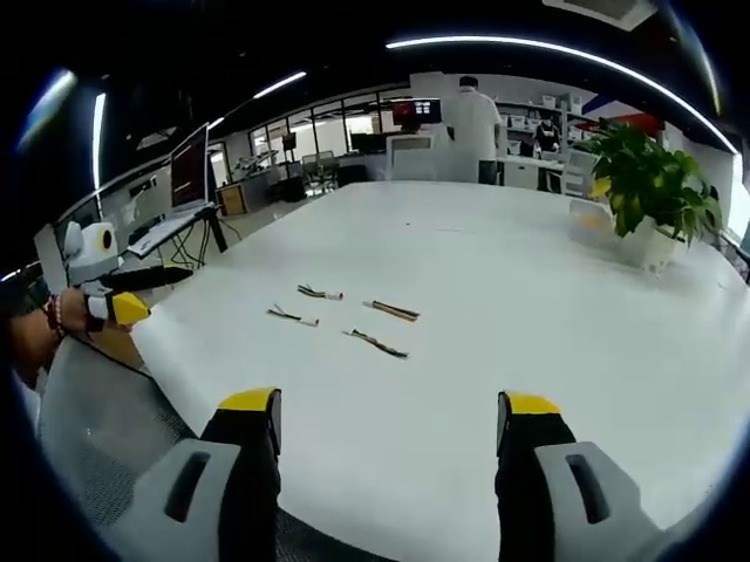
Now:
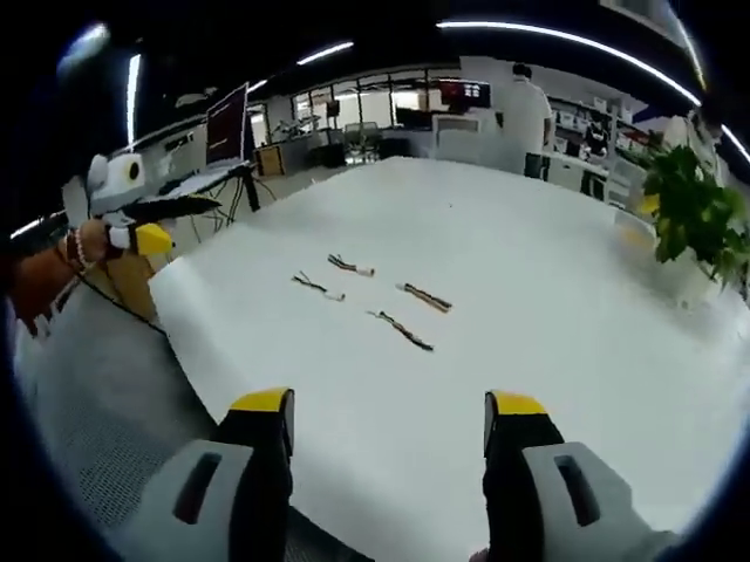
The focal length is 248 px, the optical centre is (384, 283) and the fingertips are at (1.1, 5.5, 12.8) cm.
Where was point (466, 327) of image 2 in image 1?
[436, 331]
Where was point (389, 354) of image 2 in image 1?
[365, 367]
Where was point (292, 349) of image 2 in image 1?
[274, 376]
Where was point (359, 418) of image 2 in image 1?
[345, 429]
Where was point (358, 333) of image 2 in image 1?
[333, 352]
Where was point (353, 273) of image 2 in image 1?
[323, 299]
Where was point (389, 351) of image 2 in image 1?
[365, 365]
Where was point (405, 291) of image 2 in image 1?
[374, 308]
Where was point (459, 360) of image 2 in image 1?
[433, 363]
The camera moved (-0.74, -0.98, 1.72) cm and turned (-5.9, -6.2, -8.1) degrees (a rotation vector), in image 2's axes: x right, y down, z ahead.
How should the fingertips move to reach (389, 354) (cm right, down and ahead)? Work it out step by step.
Same point in image 1: (365, 367)
Lens distortion: too large to triangulate
Depth ≈ 24.6 cm
Right of the camera ≈ 0.5 cm
Down from the camera ≈ 7.2 cm
Offset = (right, down, depth) - fingertips = (0.5, 7.2, 24.6) - (1.1, 5.5, 12.8) = (-0.6, 1.7, 11.8) cm
If I closed now, would that point be between the fingertips? no
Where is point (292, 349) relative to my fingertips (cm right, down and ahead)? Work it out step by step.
Same point in image 1: (274, 376)
Lens distortion: too large to triangulate
Depth ≈ 25.2 cm
Right of the camera ≈ -10.1 cm
Down from the camera ≈ 7.2 cm
Offset = (right, down, depth) - fingertips = (-10.1, 7.2, 25.2) - (1.1, 5.5, 12.8) = (-11.2, 1.7, 12.4) cm
If I closed now, would that point be between the fingertips? no
